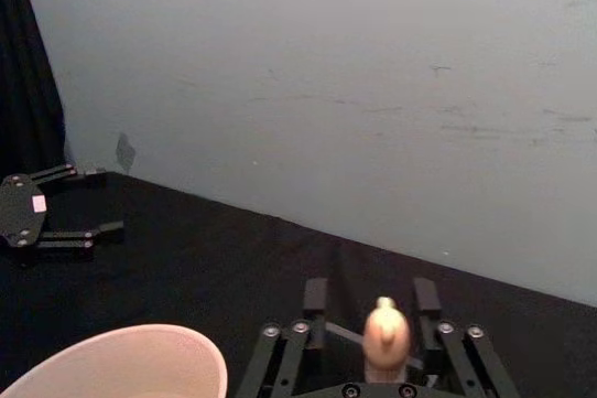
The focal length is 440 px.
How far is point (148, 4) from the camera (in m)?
0.646
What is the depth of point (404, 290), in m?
0.440
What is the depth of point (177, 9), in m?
0.613
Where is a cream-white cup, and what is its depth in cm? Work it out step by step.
Position in the image: (109, 378)
Endpoints: (26, 373), (226, 373)
Size in pixels = 226 - 26 = 200 px
Physical size ≈ 12.2 cm
Distance = focal length * physical size / size in pixels = 440 * 12.2 / 200 = 26.8 cm
